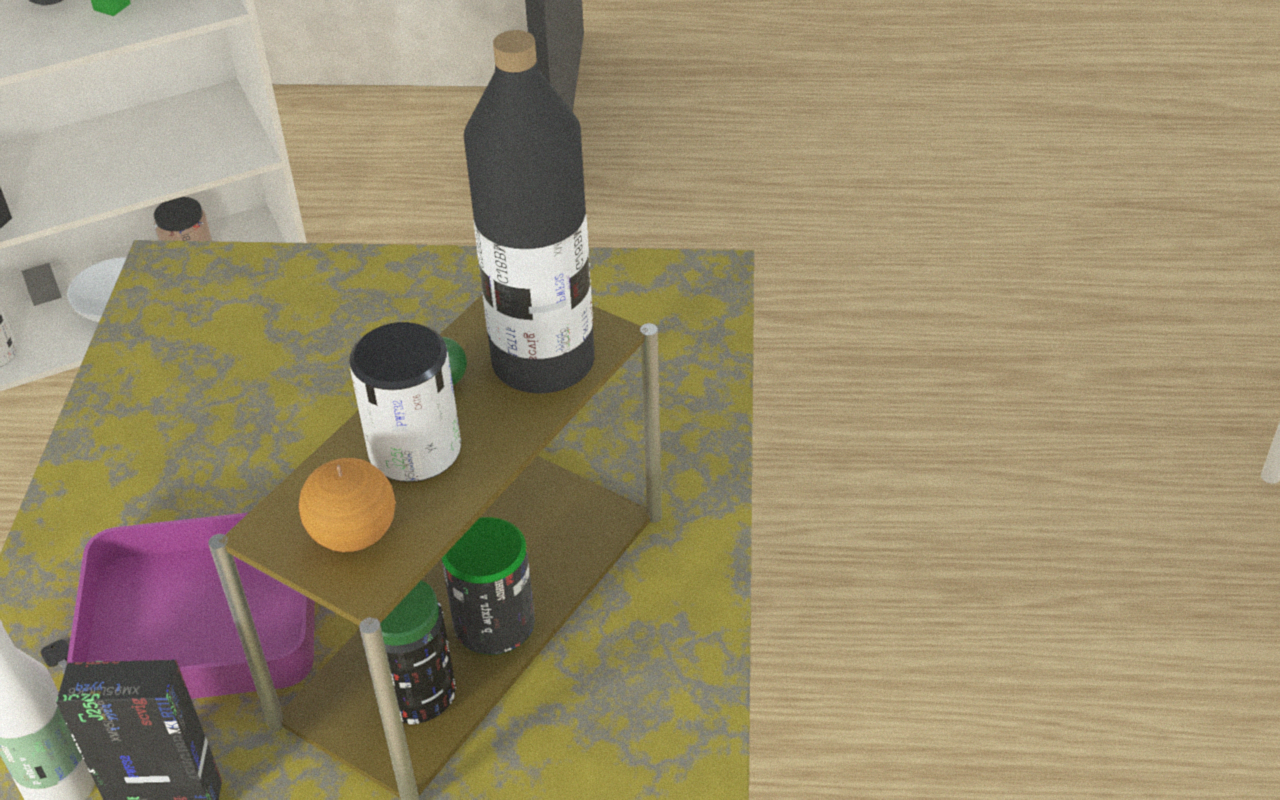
[request] ok so the bottle at pixel (530, 224) and the key at pixel (56, 654), which one is further away from the camera in this shot
[1] the key
[2] the bottle
[reply] [1] the key
[request] Distance of the box at pixel (138, 730) from the lens?
[1] 9 feet
[2] 37 feet
[3] 18 feet
[4] 4 feet
[reply] [4] 4 feet
[request] Is the distance from the camera to the jar at pixel (419, 655) smaller than the distance from the camera to the spot at pixel (1034, 713)?
[1] Yes
[2] No
[reply] [1] Yes
[request] From the camera's viewpoint, is the spot at pixel (110, 697) closer in than the spot at pixel (1256, 13)?
[1] Yes
[2] No
[reply] [1] Yes
[request] Which one's further back, the spot at pixel (311, 691) or the spot at pixel (1078, 65)?
[1] the spot at pixel (1078, 65)
[2] the spot at pixel (311, 691)
[reply] [1] the spot at pixel (1078, 65)
